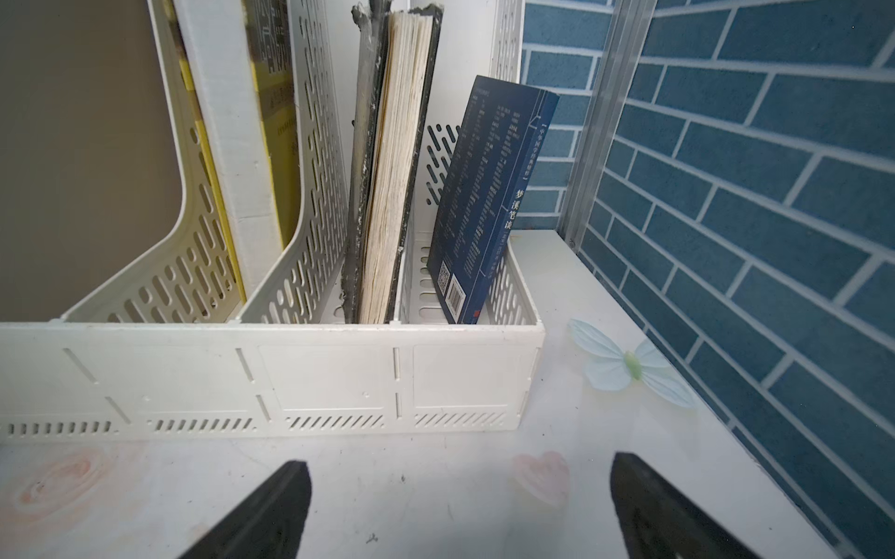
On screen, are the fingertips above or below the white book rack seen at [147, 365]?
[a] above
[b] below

b

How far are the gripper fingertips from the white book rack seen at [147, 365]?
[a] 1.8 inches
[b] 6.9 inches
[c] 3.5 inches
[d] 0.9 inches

b

